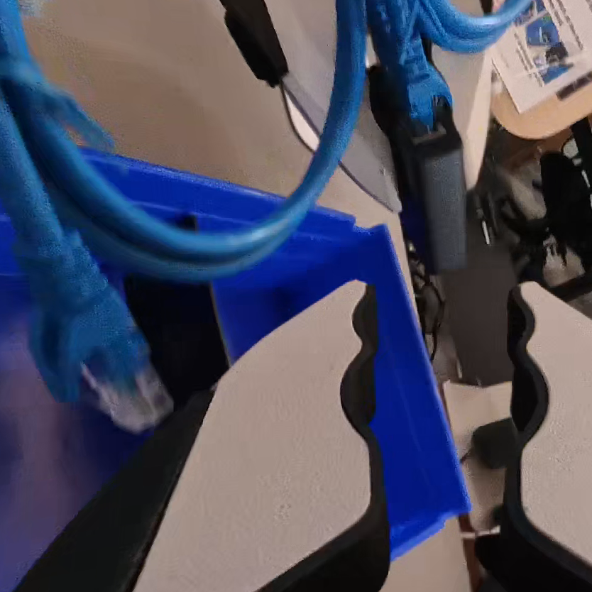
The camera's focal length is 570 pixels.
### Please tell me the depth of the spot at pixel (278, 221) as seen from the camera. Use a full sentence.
In this image, the depth of the spot at pixel (278, 221) is roughly 6.0 inches.

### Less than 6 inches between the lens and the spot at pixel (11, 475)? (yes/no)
No

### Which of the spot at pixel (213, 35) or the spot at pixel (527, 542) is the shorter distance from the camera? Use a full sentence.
In the comparison between the spot at pixel (213, 35) and the spot at pixel (527, 542), the closer to the camera is the spot at pixel (527, 542).

